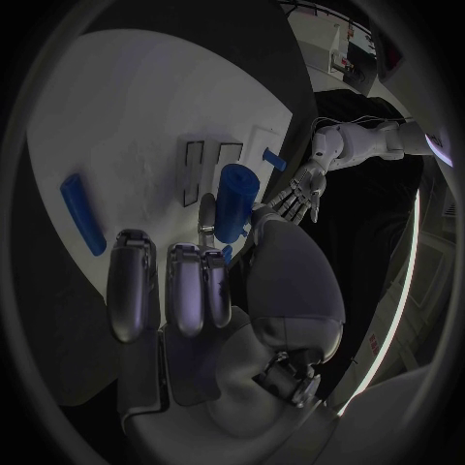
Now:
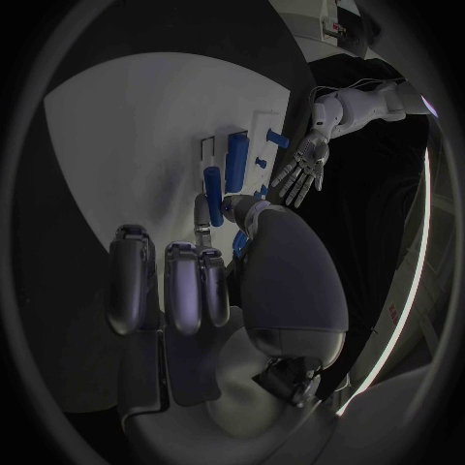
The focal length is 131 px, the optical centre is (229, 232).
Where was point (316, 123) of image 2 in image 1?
[315, 153]
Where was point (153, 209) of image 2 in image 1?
[125, 211]
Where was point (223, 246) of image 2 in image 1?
hidden
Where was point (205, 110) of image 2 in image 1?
[199, 111]
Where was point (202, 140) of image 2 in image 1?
[189, 143]
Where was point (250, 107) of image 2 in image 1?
[249, 119]
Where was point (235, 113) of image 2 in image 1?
[232, 122]
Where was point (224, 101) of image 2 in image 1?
[221, 105]
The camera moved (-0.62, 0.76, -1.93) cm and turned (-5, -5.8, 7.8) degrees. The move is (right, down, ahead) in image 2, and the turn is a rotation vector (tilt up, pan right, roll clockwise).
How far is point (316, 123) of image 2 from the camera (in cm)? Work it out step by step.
Match in image 1: (315, 153)
Lens distortion: too large to triangulate
Depth ≈ 28.3 cm
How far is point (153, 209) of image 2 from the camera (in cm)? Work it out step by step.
Match in image 1: (125, 211)
Lens distortion: too large to triangulate
Depth ≈ 12.1 cm
